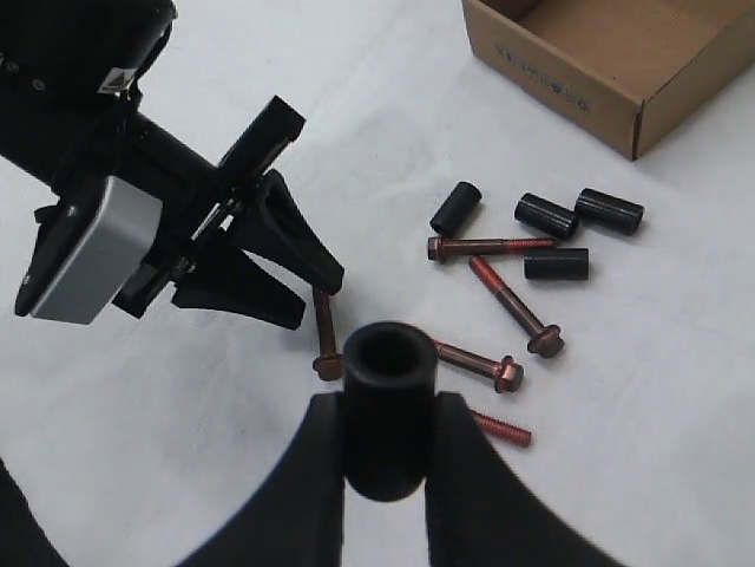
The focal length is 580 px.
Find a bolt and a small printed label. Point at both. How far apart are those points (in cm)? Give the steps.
Bolt: at (507, 375), depth ≈ 30.4 cm
Small printed label: at (546, 82), depth ≈ 36.7 cm
Gap in the image plane ≈ 17.5 cm
Depth gap = 36.7 − 30.4 = 6.3 cm
Total distance = √(gap in the image plane² + depth gap²) = √(17.5² + 6.3²) = 18.6 cm
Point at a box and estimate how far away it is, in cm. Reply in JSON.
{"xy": [625, 67], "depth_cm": 38.7}
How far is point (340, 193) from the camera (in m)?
0.414
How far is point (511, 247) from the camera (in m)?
0.344
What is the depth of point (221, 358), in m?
0.379
